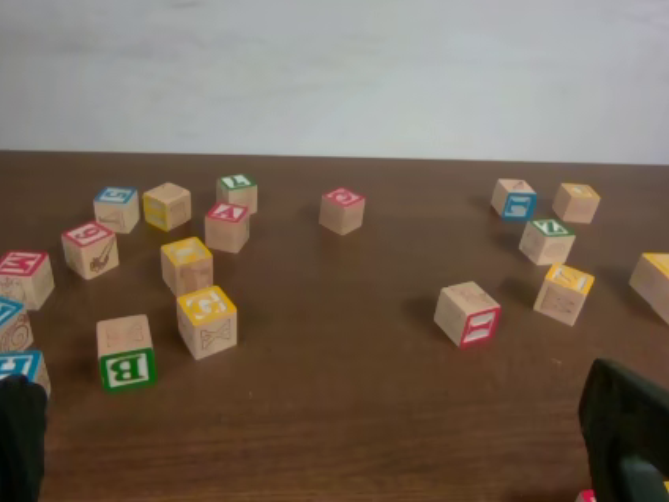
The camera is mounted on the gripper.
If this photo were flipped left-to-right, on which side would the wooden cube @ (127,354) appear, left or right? right
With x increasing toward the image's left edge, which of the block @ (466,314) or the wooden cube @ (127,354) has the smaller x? the block
